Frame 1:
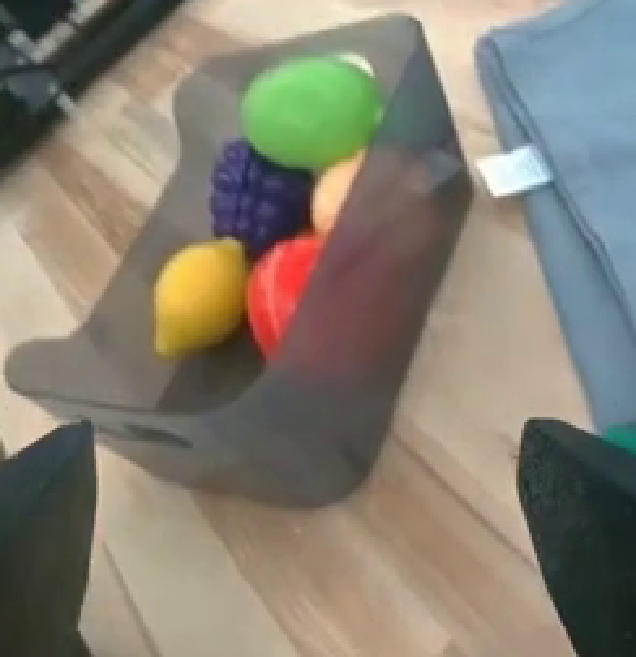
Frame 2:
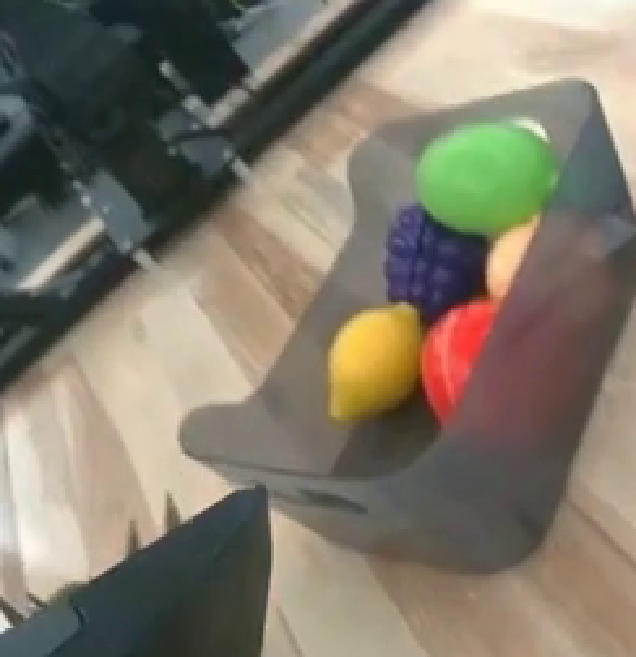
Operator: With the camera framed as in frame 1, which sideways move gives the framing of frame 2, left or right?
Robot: Left
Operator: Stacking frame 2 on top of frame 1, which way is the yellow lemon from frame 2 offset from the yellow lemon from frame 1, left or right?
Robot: Right
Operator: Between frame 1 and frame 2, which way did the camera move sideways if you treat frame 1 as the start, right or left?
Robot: Left
